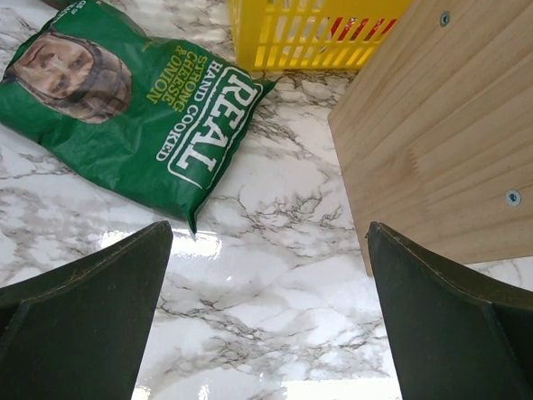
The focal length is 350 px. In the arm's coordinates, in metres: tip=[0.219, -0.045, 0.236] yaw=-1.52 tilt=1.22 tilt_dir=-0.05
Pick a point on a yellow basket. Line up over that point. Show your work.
Yellow basket: pixel (297, 16)
Going straight down, the gripper lands at: (222, 276)
Gap right in the image ≈ 0.050 m
Gap up in the image ≈ 0.238 m
Image right, in the arm's axes = (cos(yaw), sin(yaw)) = (cos(-1.52), sin(-1.52)) = (0.051, -0.999)
Image up, in the arm's axes = (-sin(yaw), cos(yaw)) = (0.999, 0.051)
Move = gap right × image right + gap up × image up = 0.050 × (0.051, -0.999) + 0.238 × (0.999, 0.051) = (0.240, -0.038) m
Target = tip + move = (0.219, -0.045) + (0.240, -0.038) = (0.459, -0.083) m
Distance to move = √(0.240² + (-0.038)²) = 0.243 m
Lined up to begin with (within 0.02 m)? 0.243 ≥ 0.02, so no
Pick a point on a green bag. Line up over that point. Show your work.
Green bag: pixel (145, 115)
Going straight down, the gripper lands at: (222, 276)
Gap right in the image ≈ -0.087 m
Gap up in the image ≈ 0.153 m
Image right, in the arm's axes = (cos(yaw), sin(yaw)) = (cos(-1.52), sin(-1.52)) = (0.051, -0.999)
Image up, in the arm's axes = (-sin(yaw), cos(yaw)) = (0.999, 0.051)
Move = gap right × image right + gap up × image up = -0.087 × (0.051, -0.999) + 0.153 × (0.999, 0.051) = (0.148, 0.095) m
Target = tip + move = (0.219, -0.045) + (0.148, 0.095) = (0.367, 0.050) m
Distance to move = √(0.148² + 0.095²) = 0.176 m
Lined up to begin with (within 0.02 m)? 0.176 ≥ 0.02, so no
